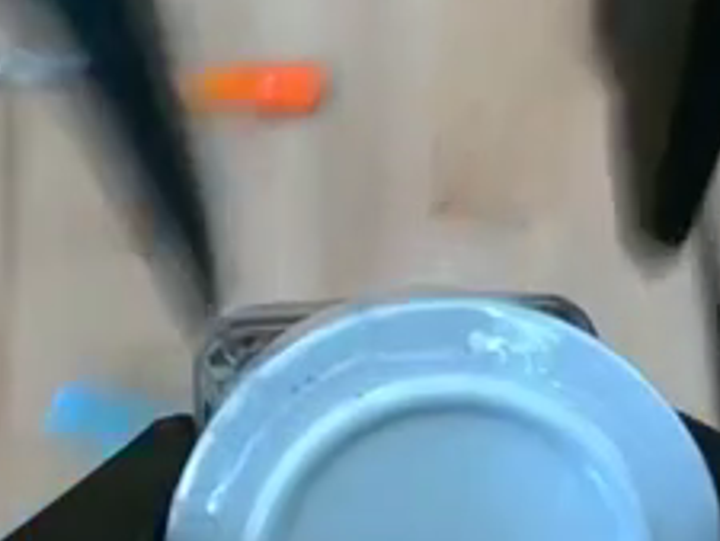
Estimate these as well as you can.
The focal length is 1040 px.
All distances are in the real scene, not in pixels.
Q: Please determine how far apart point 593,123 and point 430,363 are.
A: I get 28 cm.
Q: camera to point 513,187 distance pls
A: 34 cm or so.
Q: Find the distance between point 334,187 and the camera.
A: Point 334,187 sits about 33 cm away.
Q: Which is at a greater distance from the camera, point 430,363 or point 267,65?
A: Point 267,65 is farther.
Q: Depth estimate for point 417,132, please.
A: The camera is 34 cm from point 417,132.
